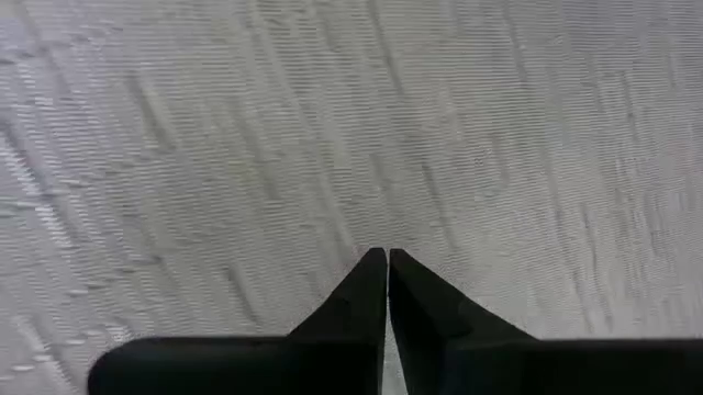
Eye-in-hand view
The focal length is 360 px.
- Which is nearer to the camera, would you say: pixel (x=604, y=137) or pixel (x=35, y=86)? Use a full sentence.
- Between pixel (x=604, y=137) and pixel (x=35, y=86), the lens is nearest to pixel (x=35, y=86).
- What distance is pixel (x=179, y=320) from the camera at? Use a full sentence.
- The picture puts pixel (x=179, y=320) at a depth of 9.9 centimeters.
- In this picture, how far from the camera is pixel (x=644, y=64)? Use a full sentence.
- From where the picture was taken, pixel (x=644, y=64) is about 14.6 centimeters away.
- Tell me if pixel (x=500, y=216) is farther away than pixel (x=672, y=131). Yes or no?
- No
- How far from the camera would you say pixel (x=524, y=317) is? Use a full sentence.
- Looking through the camera, pixel (x=524, y=317) is about 13.9 centimeters away.
